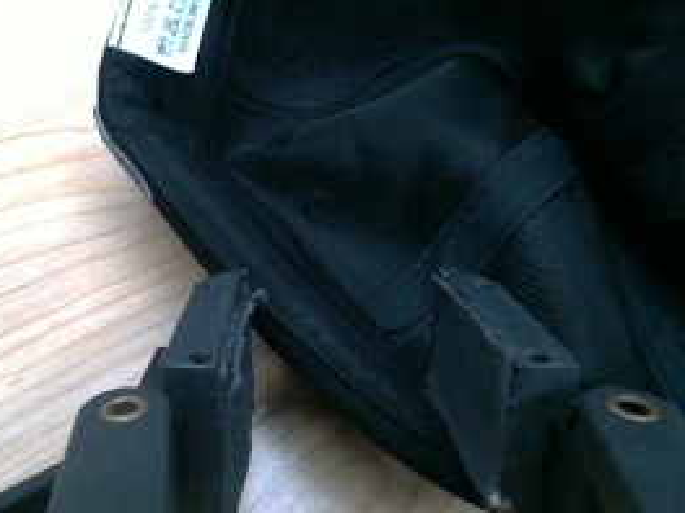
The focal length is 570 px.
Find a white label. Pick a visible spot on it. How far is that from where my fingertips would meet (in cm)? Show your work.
Where the fingertips would meet: at (331, 322), depth ≈ 11.4 cm
White label: at (167, 1), depth ≈ 11.3 cm
Forward = object depth − fingertip depth = 11.3 − 11.4 = -0.1 cm
Right of the fingertips ≈ -3.3 cm
Down from the fingertips ≈ -6.5 cm
Straight-line distance = √(forward² + right² + down²) = √((-0.1)² + (-3.3)² + (-6.5)²) = 7.3 cm
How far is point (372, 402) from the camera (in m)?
0.10
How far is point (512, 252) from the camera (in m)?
0.12
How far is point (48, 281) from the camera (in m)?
0.14
